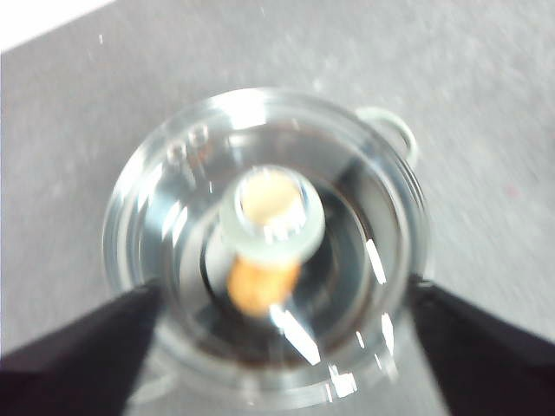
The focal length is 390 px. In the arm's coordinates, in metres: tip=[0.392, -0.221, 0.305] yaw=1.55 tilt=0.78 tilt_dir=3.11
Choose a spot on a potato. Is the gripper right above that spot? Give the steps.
Potato: at (263, 286)
Where the gripper would land: (284, 353)
Offset right in the image ≈ -0.016 m
Offset up in the image ≈ 0.039 m
Image right, in the arm's axes = (cos(yaw), sin(yaw)) = (cos(1.55), sin(1.55)) = (0.021, 1.000)
Image up, in the arm's axes = (-sin(yaw), cos(yaw)) = (-1.000, 0.021)
Move = offset right × image right + offset up × image up = -0.016 × (0.021, 1.000) + 0.039 × (-1.000, 0.021) = (-0.039, -0.015) m
Goal = tip + move = (0.392, -0.221) + (-0.039, -0.015) = (0.353, -0.236) m
Length of the move = √((-0.039)² + (-0.015)²) = 0.042 m
Lined up (within 0.02 m)? 0.042 ≥ 0.02, so no
